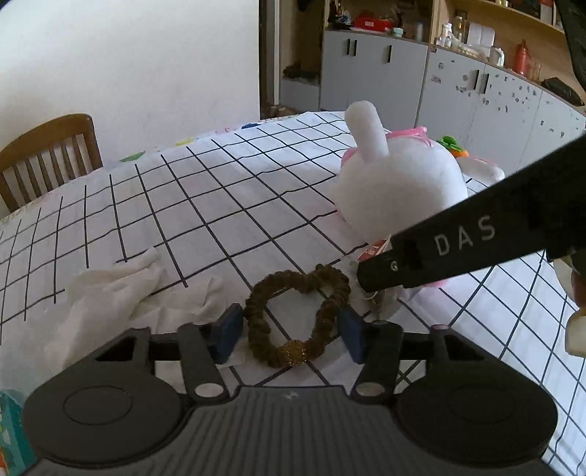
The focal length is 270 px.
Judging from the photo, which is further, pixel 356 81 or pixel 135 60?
pixel 356 81

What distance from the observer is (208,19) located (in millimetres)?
752

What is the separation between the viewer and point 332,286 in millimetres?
183

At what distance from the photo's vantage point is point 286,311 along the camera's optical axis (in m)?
0.171

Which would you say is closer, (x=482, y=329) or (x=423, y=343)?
(x=423, y=343)

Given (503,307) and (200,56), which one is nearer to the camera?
(503,307)

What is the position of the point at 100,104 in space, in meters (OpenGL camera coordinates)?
(-0.668, 0.494, -0.703)

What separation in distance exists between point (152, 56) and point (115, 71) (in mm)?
146

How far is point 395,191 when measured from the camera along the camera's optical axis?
16.7cm

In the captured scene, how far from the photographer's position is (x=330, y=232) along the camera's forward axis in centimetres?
22.9

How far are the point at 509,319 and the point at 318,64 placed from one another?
2833 millimetres

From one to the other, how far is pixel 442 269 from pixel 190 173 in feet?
0.937

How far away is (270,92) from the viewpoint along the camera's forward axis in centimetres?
263.7

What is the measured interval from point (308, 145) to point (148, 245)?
24.4 centimetres

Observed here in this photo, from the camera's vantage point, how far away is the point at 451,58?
124.5cm

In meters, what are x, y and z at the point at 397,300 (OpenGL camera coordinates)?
(0.075, -0.039, -0.178)

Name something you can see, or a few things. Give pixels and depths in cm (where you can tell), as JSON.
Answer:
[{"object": "brown hair tie", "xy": [297, 317]}, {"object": "checked tablecloth", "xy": [204, 204], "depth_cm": 25.4}]

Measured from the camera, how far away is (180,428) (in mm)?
45
